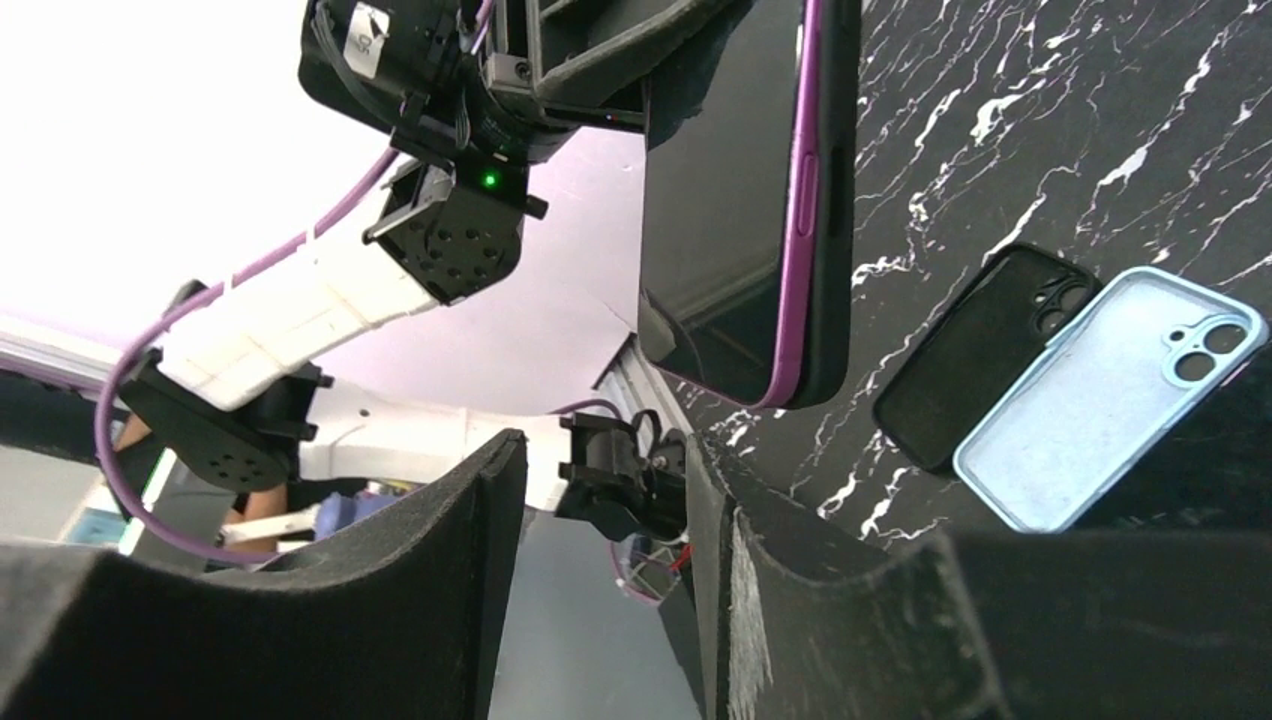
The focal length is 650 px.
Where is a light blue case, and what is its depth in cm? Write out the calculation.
Position in the image: (1101, 396)
Endpoints: (1054, 337), (1153, 442)
Size in pixels = √((1153 - 1054)² + (442 - 337)²) = 144 px
Actual size ≈ 7.6 cm
Distance from the camera = focal length × actual size / size in pixels = 650 × 7.6 / 144 = 34.3 cm
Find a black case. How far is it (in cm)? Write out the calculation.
Position in the image: (983, 344)
Endpoints: (898, 448), (1057, 258)
Size in pixels = √((1057 - 898)² + (448 - 258)²) = 248 px
Actual size ≈ 15.3 cm
Distance from the camera = focal length × actual size / size in pixels = 650 × 15.3 / 248 = 40.1 cm
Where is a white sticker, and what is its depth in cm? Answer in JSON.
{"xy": [359, 38], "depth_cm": 25.5}
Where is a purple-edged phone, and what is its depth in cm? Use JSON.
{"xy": [740, 138], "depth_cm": 15.6}
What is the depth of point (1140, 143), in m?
0.383
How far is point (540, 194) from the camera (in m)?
0.715
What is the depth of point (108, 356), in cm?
67.2
